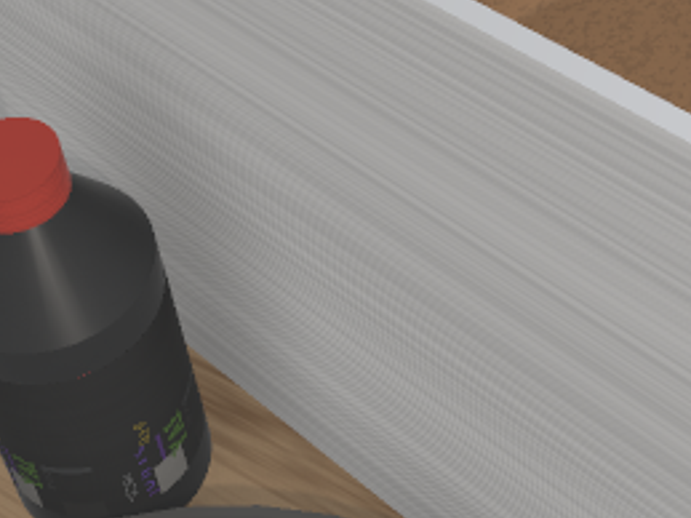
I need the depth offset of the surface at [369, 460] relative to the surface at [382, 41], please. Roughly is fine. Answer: The surface at [369, 460] is farther by 15 cm.
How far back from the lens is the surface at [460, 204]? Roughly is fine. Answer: 38 cm.
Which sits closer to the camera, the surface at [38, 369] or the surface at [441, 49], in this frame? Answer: I'd say the surface at [441, 49].
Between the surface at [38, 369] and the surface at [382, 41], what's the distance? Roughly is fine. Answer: 15 cm
